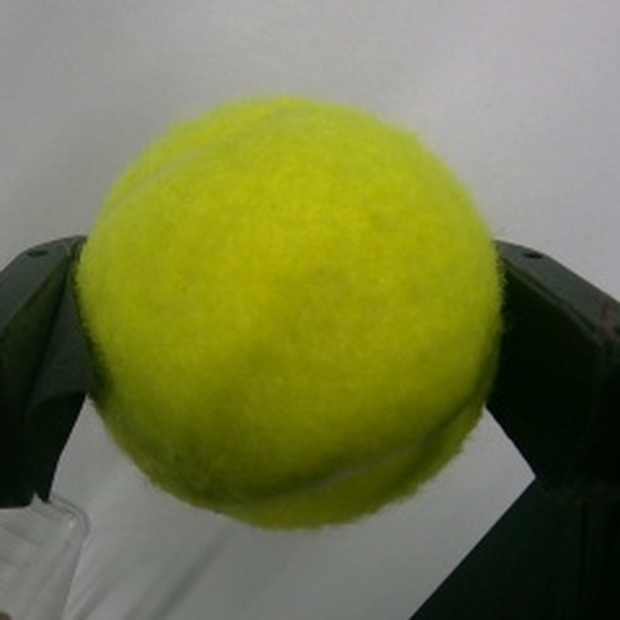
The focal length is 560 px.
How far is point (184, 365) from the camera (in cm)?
7.7
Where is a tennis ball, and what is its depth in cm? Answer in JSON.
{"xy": [290, 277], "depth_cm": 7.4}
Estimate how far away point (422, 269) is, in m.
0.078
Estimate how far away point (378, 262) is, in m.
0.076
